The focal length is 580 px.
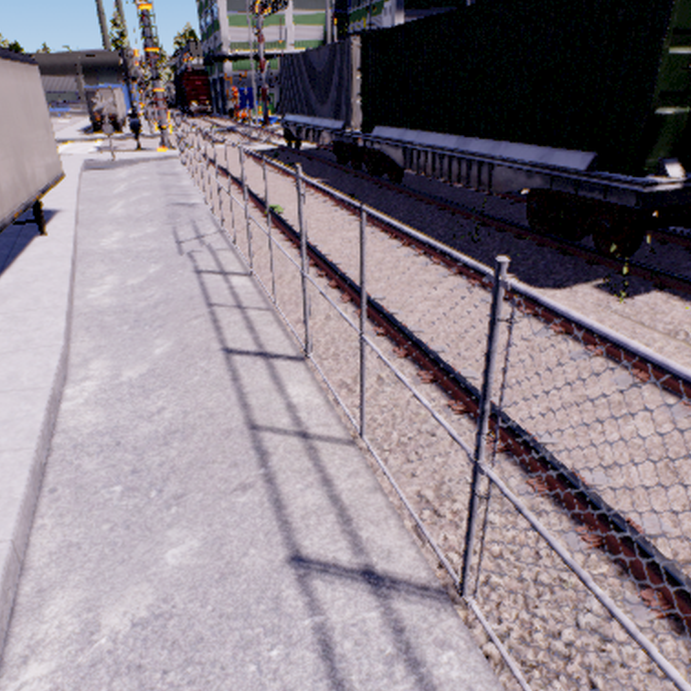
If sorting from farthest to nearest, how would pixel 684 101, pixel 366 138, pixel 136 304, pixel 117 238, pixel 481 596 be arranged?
pixel 366 138 → pixel 117 238 → pixel 136 304 → pixel 684 101 → pixel 481 596

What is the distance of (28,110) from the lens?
13.9 meters

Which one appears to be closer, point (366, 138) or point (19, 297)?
point (19, 297)

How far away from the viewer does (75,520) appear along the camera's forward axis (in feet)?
16.3

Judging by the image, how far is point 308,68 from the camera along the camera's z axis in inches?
1020

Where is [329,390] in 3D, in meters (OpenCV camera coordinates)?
(-0.18, 0.53, 6.43)

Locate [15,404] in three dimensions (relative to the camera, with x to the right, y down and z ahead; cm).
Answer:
(-353, 66, 605)

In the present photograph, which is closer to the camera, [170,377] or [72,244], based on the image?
[170,377]

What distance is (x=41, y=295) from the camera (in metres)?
9.70

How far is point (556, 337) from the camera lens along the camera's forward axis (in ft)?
24.3

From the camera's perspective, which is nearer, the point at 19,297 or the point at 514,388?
the point at 514,388

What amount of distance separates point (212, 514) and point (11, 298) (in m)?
6.99

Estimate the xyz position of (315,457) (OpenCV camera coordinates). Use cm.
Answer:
(-29, 106, 528)

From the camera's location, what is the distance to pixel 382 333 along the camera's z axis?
755 centimetres

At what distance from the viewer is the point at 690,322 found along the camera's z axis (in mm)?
7927

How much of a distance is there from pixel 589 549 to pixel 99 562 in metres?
3.71

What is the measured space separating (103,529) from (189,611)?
166 cm

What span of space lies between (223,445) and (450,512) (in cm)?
237

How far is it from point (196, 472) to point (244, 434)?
62 centimetres

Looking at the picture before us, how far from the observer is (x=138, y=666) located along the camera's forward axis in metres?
3.21

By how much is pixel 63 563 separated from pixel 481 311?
613cm

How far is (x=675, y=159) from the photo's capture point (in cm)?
908

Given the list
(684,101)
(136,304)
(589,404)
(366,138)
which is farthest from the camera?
(366,138)
